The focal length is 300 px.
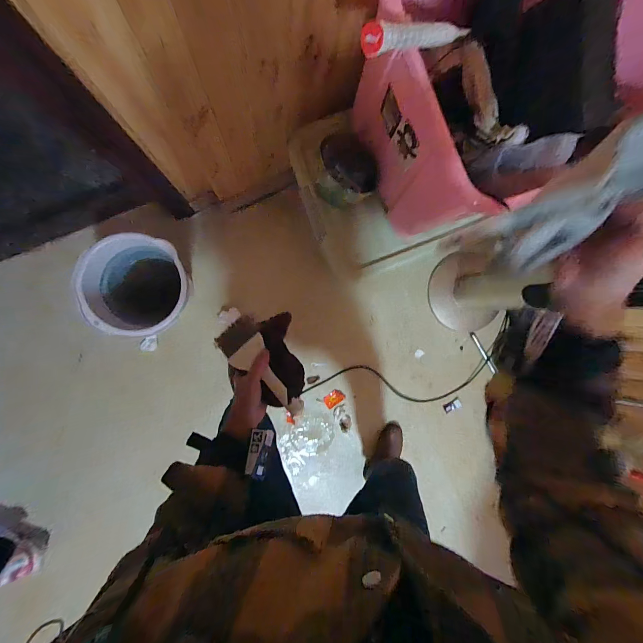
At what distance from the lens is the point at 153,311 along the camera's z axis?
3.518 ft

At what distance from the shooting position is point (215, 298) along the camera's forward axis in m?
1.236

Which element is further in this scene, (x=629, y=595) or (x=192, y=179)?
(x=192, y=179)

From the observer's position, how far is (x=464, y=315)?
46.30 inches

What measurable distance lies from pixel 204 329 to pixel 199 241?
0.347 m

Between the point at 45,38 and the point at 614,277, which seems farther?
the point at 45,38

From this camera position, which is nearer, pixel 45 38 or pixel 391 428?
pixel 45 38

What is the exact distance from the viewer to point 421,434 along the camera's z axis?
120.1 cm

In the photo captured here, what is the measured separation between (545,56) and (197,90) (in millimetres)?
596

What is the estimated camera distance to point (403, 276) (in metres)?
1.175

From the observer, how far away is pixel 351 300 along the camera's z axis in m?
1.160

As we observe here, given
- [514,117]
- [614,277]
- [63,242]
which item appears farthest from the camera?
[63,242]

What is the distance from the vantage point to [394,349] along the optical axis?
1.220 meters

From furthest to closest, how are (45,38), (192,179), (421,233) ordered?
(192,179) > (421,233) > (45,38)

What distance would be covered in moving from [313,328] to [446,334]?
53.9 cm

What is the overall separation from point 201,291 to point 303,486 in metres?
0.865

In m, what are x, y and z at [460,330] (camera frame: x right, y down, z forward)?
(0.553, 0.036, 1.190)

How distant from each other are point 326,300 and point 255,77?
69.0cm

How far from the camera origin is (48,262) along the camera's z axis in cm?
104.9

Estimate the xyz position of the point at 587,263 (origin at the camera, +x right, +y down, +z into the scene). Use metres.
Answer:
(0.239, -0.052, 0.269)

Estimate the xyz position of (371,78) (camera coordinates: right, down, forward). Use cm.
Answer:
(10.3, -49.7, 61.2)

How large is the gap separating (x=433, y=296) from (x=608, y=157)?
983mm

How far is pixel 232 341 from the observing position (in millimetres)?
523
